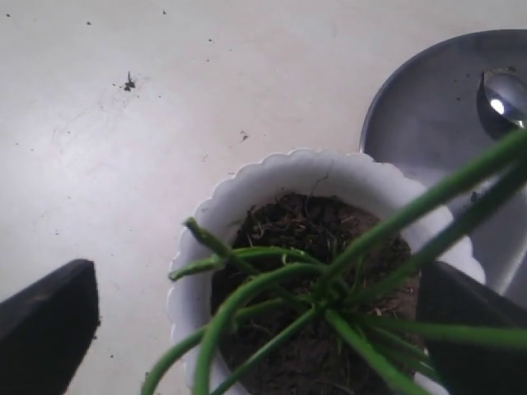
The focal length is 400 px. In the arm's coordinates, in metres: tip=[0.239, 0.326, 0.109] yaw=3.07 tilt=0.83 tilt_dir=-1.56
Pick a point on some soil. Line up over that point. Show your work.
Soil: at (288, 239)
Spot straight below the gripper: (271, 323)
Offset right in the picture ≈ 0.009 m
Offset up in the picture ≈ 0.035 m
Picture right, in the arm's axes = (cos(yaw), sin(yaw)) = (cos(3.07), sin(3.07)) = (-0.997, 0.072)
Picture up, in the arm's axes = (-sin(yaw), cos(yaw)) = (-0.072, -0.997)
Move = offset right · picture right + offset up · picture up = 0.009 · (-0.997, 0.072) + 0.035 · (-0.072, -0.997) = (-0.011, -0.034) m
New position = tip + move = (0.239, 0.326) + (-0.011, -0.034) = (0.228, 0.292) m
Length of the move = √((-0.011)² + (-0.034)²) = 0.036 m
Lined up before moving (within 0.02 m)? 0.036 ≥ 0.02, so no
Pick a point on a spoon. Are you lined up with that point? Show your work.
Spoon: at (502, 102)
Spot straight below the gripper: (271, 323)
Offset right in the picture ≈ 0.161 m
Offset up in the picture ≈ 0.156 m
Picture right, in the arm's axes = (cos(yaw), sin(yaw)) = (cos(3.07), sin(3.07)) = (-0.997, 0.072)
Picture up, in the arm's axes = (-sin(yaw), cos(yaw)) = (-0.072, -0.997)
Move = offset right · picture right + offset up · picture up = 0.161 · (-0.997, 0.072) + 0.156 · (-0.072, -0.997) = (-0.172, -0.144) m
New position = tip + move = (0.239, 0.326) + (-0.172, -0.144) = (0.067, 0.182) m
Length of the move = √((-0.172)² + (-0.144)²) = 0.224 m
Lined up (within 0.02 m)? 0.224 ≥ 0.02, so no
